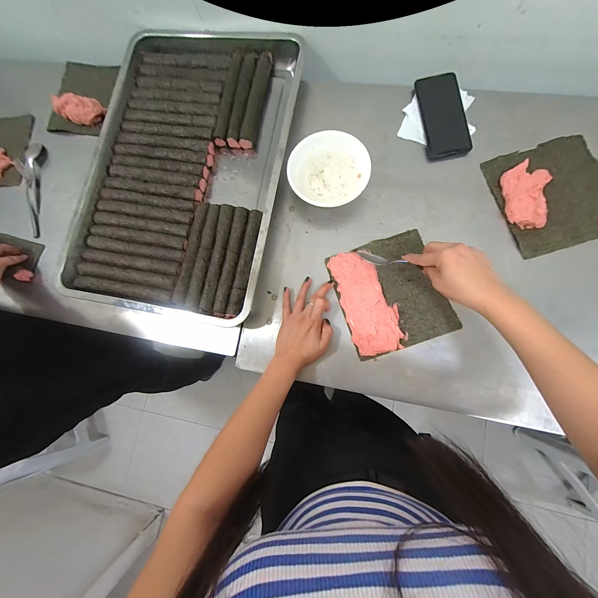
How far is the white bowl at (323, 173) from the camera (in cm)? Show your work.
Endpoints: (286, 168), (371, 168)
Real size ≈ 16.0 cm
Apparent size = 371 − 286 = 85 px
Focal length ≈ 250 px
Depth = focal length × real size / apparent size = 250 × 16.0 / 85 = 47.1 cm
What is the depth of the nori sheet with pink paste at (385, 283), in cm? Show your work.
Endpoints: (374, 240), (411, 346)
Real size ≈ 19.8 cm
Apparent size = √((411 − 374)² + (346 − 240)²) = 112 px
Depth = focal length × real size / apparent size = 250 × 19.8 / 112 = 44.2 cm
